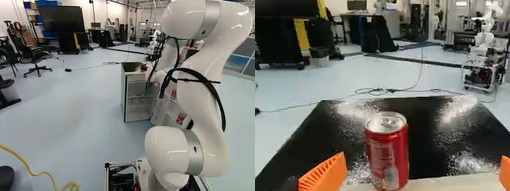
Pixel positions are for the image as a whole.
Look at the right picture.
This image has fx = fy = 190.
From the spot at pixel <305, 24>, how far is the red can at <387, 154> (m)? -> 5.221 m
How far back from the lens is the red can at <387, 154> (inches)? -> 9.9 in
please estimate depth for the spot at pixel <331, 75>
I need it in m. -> 3.855 m
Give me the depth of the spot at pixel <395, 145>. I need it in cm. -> 24.9 cm
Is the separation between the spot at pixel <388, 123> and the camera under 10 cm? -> no
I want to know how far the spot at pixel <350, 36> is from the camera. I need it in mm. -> 7798 mm
